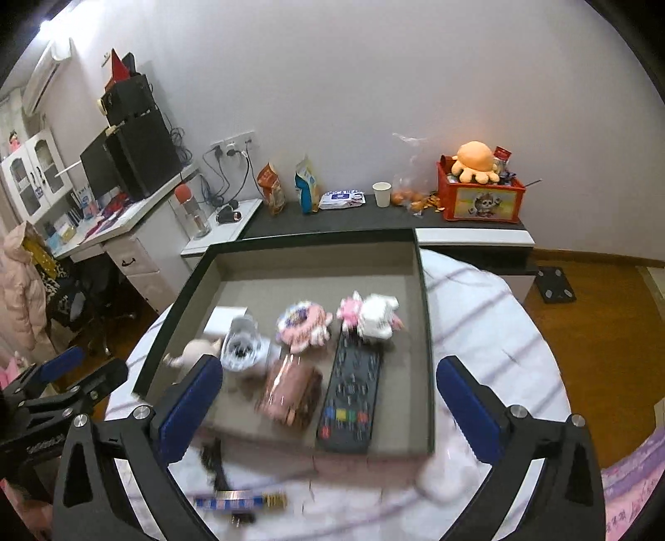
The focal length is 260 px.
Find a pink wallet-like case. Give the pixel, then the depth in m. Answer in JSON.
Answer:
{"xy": [290, 395], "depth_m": 0.185}

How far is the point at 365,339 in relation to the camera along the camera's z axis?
23.0cm

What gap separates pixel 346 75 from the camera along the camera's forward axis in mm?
726

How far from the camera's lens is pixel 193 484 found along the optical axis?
0.554 ft

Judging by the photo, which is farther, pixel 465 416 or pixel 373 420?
pixel 373 420

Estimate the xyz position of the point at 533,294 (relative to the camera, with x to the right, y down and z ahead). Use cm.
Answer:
(103.9, 4.1, 99.0)

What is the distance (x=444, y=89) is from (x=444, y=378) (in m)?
1.05

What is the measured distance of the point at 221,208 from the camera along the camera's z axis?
119.9 cm

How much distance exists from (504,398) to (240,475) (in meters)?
0.25

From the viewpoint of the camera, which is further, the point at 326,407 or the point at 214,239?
the point at 214,239

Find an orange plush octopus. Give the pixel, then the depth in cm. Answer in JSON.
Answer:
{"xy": [476, 160], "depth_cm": 71.1}

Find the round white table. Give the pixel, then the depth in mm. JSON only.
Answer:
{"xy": [490, 333], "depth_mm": 224}

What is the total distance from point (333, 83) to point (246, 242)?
0.84 m

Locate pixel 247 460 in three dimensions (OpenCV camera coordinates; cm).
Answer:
(-7.3, 16.1, 18.8)

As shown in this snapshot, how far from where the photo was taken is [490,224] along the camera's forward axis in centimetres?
81.4

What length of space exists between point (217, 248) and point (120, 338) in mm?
1705

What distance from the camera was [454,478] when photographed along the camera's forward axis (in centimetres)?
13.4

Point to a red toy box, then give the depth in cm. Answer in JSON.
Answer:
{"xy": [482, 199], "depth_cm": 77.2}

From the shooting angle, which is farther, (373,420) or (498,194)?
(498,194)

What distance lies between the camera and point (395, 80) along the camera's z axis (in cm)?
70.4

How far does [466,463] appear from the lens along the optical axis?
0.467 ft
